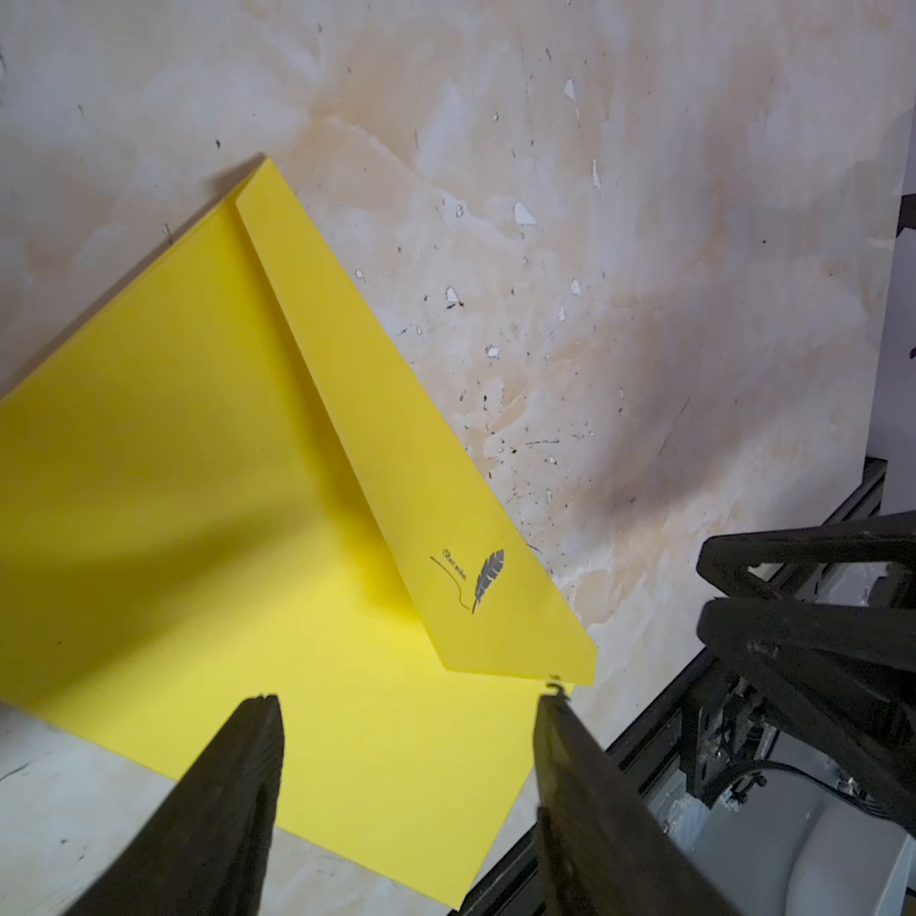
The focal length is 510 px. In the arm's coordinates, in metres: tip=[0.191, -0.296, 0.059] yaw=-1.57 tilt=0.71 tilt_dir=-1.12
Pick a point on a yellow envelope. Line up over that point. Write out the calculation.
Yellow envelope: at (214, 523)
Where the gripper would land: (282, 618)
Error right in the picture ≈ -0.016 m
Error up in the picture ≈ 0.027 m
Picture right, in the arm's axes = (cos(yaw), sin(yaw)) = (cos(-1.57), sin(-1.57)) = (0.001, -1.000)
Picture up, in the arm's axes = (-sin(yaw), cos(yaw)) = (1.000, 0.001)
Move = error right × picture right + error up × picture up = -0.016 × (0.001, -1.000) + 0.027 × (1.000, 0.001) = (0.027, 0.016) m
New position = tip + move = (0.191, -0.296) + (0.027, 0.016) = (0.218, -0.280) m
Length of the move = √(0.027² + 0.016²) = 0.031 m
Lined up already (within 0.02 m)? 0.031 ≥ 0.02, so no
